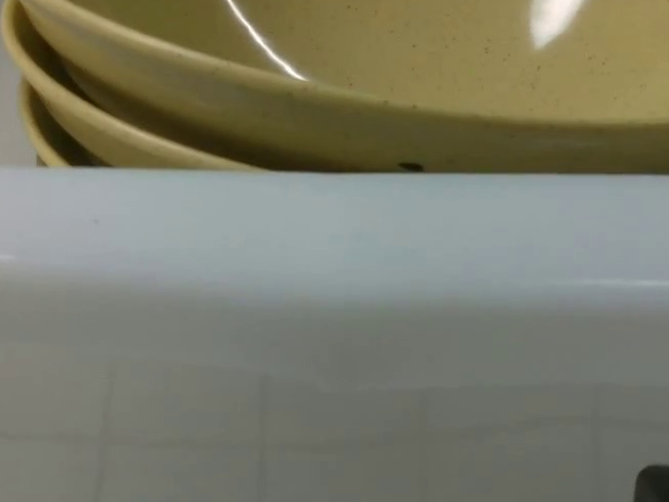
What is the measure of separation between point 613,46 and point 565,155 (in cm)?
14.8

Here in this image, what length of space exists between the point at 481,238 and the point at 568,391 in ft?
0.15

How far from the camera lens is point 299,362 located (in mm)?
137

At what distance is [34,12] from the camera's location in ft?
0.71

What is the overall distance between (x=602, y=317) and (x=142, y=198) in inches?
2.84

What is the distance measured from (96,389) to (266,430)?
3.4cm

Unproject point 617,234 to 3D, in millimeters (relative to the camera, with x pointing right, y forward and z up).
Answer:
(42, 137, 3)

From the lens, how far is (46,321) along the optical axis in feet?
0.45

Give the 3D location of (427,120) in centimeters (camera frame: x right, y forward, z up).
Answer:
(1.8, 18.0, 2.5)

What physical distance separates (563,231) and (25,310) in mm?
81

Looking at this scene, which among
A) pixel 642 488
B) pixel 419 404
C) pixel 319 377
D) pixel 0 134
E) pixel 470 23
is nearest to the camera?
pixel 642 488

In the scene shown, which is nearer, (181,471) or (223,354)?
(223,354)

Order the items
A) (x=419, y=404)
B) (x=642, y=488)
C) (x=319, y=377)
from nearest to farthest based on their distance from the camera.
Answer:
(x=642, y=488)
(x=319, y=377)
(x=419, y=404)

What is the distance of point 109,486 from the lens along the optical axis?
0.20m

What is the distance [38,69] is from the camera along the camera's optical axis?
0.22m

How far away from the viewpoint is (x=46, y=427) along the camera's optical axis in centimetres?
19.0

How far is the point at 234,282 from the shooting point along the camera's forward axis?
133mm

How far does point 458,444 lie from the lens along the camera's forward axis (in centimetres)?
18.1

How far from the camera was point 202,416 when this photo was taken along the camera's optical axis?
0.599ft

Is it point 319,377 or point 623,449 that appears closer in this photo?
point 319,377

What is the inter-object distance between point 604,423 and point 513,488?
2.8 centimetres

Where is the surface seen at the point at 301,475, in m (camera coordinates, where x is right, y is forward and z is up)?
(-0.007, 0.194, -0.048)

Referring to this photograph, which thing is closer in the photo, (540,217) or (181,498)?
(540,217)
